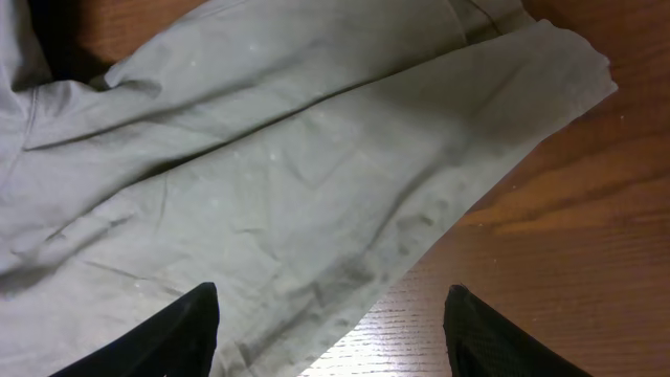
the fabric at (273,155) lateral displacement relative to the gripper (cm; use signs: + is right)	-4.0
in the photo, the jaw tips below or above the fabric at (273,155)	below
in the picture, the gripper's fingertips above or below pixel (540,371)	above
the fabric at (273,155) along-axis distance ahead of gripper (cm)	14.4
